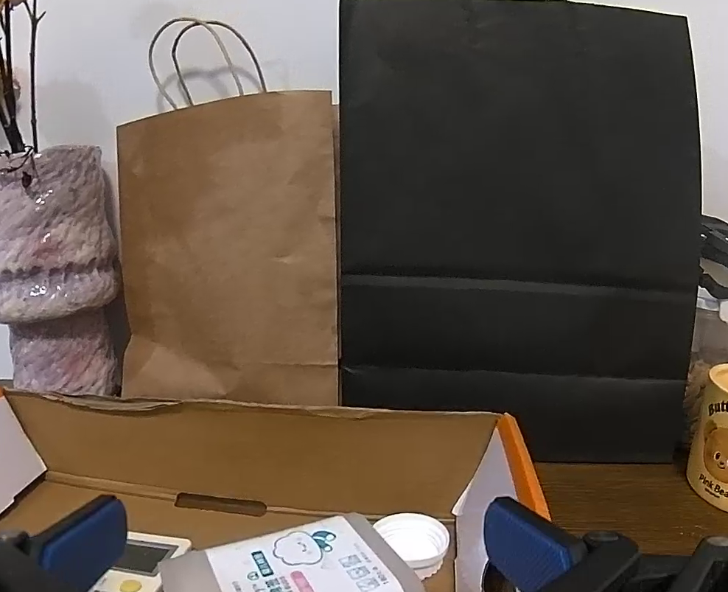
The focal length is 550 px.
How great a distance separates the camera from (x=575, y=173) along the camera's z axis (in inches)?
13.29

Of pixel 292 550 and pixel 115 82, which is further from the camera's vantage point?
pixel 115 82

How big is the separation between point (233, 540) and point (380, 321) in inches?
6.79

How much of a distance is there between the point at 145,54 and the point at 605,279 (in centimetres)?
45.0

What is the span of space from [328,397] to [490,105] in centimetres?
24.6

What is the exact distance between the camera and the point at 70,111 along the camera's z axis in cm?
48.9

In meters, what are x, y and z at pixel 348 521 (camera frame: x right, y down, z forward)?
(-0.005, 0.087, 0.199)

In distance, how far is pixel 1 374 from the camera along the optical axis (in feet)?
1.861

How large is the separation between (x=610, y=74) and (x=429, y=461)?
0.911ft

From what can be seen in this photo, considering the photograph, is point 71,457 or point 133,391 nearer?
point 71,457

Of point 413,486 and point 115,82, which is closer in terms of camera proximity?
point 413,486

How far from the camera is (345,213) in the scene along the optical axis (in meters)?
0.365

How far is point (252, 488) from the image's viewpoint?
0.306m

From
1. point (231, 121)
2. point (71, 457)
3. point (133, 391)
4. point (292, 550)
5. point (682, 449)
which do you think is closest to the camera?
point (292, 550)

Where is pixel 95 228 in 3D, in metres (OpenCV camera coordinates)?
(-0.233, -0.065, 0.438)

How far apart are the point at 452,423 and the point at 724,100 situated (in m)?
0.409

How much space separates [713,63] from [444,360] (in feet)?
1.264

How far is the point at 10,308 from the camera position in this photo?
0.394 m

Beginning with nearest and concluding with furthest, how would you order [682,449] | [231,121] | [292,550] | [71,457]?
[292,550] → [71,457] → [682,449] → [231,121]

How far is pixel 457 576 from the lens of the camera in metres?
0.241

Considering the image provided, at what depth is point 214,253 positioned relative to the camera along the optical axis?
42.7 cm

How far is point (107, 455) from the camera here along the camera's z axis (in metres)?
0.315

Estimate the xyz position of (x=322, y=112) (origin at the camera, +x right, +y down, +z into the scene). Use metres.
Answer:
(-0.030, -0.145, 0.412)
